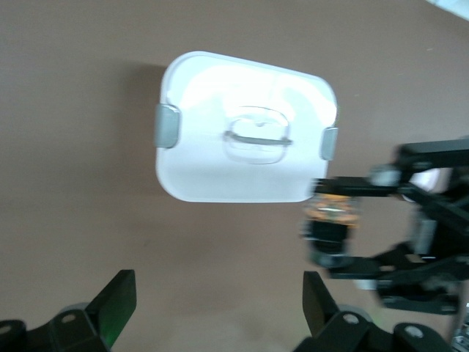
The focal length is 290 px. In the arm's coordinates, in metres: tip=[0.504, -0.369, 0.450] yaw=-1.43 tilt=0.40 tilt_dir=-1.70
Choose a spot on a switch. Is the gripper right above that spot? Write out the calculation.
Switch: at (333, 213)
Where the gripper would land: (147, 171)
Error right in the picture: about 0.142 m
Error up in the picture: about 0.005 m, ignoring height (the point only appears below the landing spot because of the viewpoint)
Picture right, in the arm's axes = (cos(yaw), sin(yaw)) = (cos(-1.43), sin(-1.43)) = (0.140, -0.990)
Picture up, in the arm's axes = (-sin(yaw), cos(yaw)) = (0.990, 0.140)
Move = error right * picture right + error up * picture up = 0.142 * (0.140, -0.990) + 0.005 * (0.990, 0.140) = (0.025, -0.140) m
New position = tip + move = (0.504, -0.369) + (0.025, -0.140) = (0.529, -0.509) m
Distance to move = sqrt(0.025^2 + (-0.140)^2) = 0.142 m
Lined up (within 0.02 m)? 0.142 >= 0.02, so no
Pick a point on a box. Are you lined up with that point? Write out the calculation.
Box: at (242, 125)
Where the gripper would land: (147, 171)
Error right in the picture: about 0.142 m
Error up in the picture: about 0.090 m
Picture right, in the arm's axes = (cos(yaw), sin(yaw)) = (cos(-1.43), sin(-1.43)) = (0.140, -0.990)
Picture up, in the arm's axes = (-sin(yaw), cos(yaw)) = (0.990, 0.140)
Move = error right * picture right + error up * picture up = 0.142 * (0.140, -0.990) + 0.090 * (0.990, 0.140) = (0.109, -0.128) m
New position = tip + move = (0.504, -0.369) + (0.109, -0.128) = (0.613, -0.497) m
Distance to move = sqrt(0.109^2 + (-0.128)^2) = 0.168 m
Lined up (within 0.02 m)? 0.168 >= 0.02, so no
